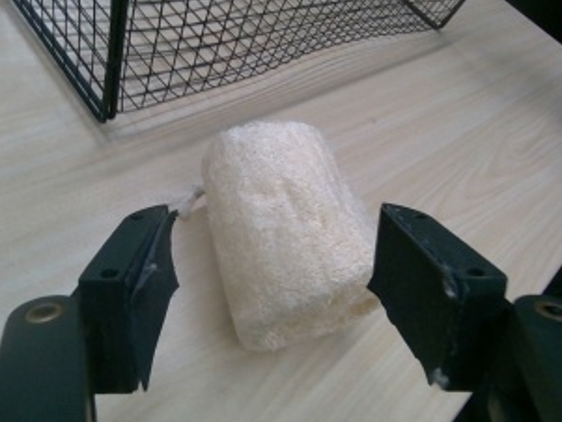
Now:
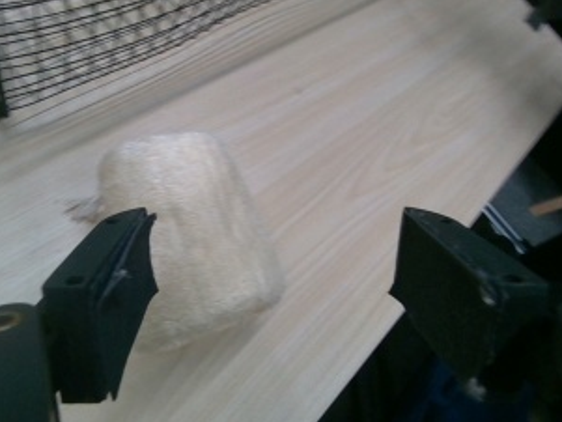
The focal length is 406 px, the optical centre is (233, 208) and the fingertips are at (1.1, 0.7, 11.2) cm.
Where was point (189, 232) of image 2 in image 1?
[305, 206]
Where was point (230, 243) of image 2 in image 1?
[347, 217]
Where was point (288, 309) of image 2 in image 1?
[384, 323]
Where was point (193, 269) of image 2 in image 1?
[312, 240]
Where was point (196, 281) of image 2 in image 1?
[317, 250]
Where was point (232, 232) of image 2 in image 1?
[346, 209]
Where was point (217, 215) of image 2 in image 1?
[331, 192]
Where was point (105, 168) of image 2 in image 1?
[213, 153]
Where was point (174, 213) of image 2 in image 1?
[288, 189]
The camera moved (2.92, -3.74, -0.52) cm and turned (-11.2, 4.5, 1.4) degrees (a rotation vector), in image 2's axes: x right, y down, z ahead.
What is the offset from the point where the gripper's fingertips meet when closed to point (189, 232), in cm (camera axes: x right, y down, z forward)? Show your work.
Same point in image 1: (305, 206)
Lens distortion: small
Corrected for the turn = (305, 206) rotated by (11.2, -4.5, -1.4) degrees = (272, 125)
Parallax in y = 125 - 232 = -107 px
Pixels from centre = 125 - 208 = -83 px
Depth = (focal length × move down - pixels from centre × move ahead) / parallax = (406 × (-3.74) - (-83) × (-0.52)) / (-107) = (-1518.44 - 43.16) / (-107) = -1561.6 / (-107) = 14.6 cm
Right of the camera = (x - centre x) × depth / focal length = (189 - 233) × 14.6 / 406 = -1.6 cm
Down from the camera = (y - centre y) × depth / focal length = (232 - 208) × 14.6 / 406 = 0.9 cm
From the fingertips = (right, down, depth) - fingertips = (-1.6, 0.9, 14.6) - (1.1, 0.7, 11.2) = (-2.7, 0.2, 3.4) cm
Is that point where the fingertips would close? no
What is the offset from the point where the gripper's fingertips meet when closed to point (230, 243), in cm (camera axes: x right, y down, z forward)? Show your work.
Same point in image 1: (347, 217)
Lens distortion: small
Corrected for the turn = (347, 217) rotated by (11.2, -4.5, -1.4) degrees = (314, 135)
Parallax in y = 135 - 243 = -108 px
Pixels from centre = 135 - 208 = -73 px
Depth = (focal length × move down - pixels from centre × move ahead) / parallax = (406 × (-3.74) - (-73) × (-0.52)) / (-108) = (-1518.44 - 37.96) / (-108) = -1556.4 / (-108) = 14.4 cm
Right of the camera = (x - centre x) × depth / focal length = (230 - 233) × 14.4 / 406 = -0.1 cm
Down from the camera = (y - centre y) × depth / focal length = (243 - 208) × 14.4 / 406 = 1.2 cm
From the fingertips = (right, down, depth) - fingertips = (-0.1, 1.2, 14.4) - (1.1, 0.7, 11.2) = (-1.2, 0.5, 3.2) cm
Is that point where the fingertips would close? no
